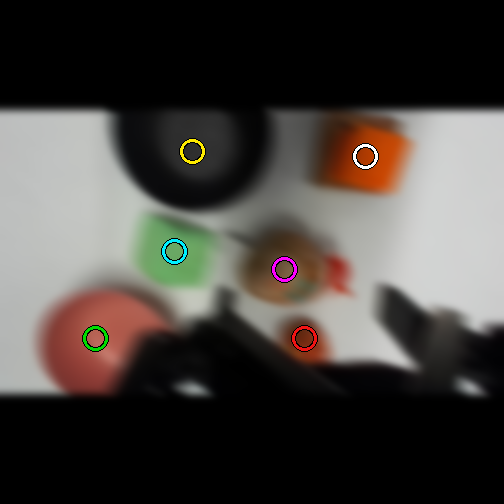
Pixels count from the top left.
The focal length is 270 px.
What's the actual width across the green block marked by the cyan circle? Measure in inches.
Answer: Approximately 3.9 in.
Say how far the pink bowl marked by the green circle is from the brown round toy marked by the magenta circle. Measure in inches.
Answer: Approximately 12.2 in.
